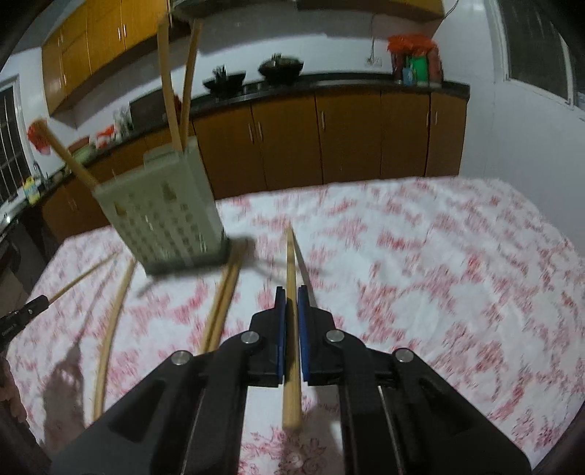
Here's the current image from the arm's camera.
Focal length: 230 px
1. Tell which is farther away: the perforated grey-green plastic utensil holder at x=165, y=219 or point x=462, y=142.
point x=462, y=142
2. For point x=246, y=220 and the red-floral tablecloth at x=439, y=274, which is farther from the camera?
point x=246, y=220
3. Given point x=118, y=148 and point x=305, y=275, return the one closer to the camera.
point x=305, y=275
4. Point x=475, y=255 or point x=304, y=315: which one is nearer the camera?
point x=304, y=315
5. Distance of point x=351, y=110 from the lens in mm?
approx. 1184 mm
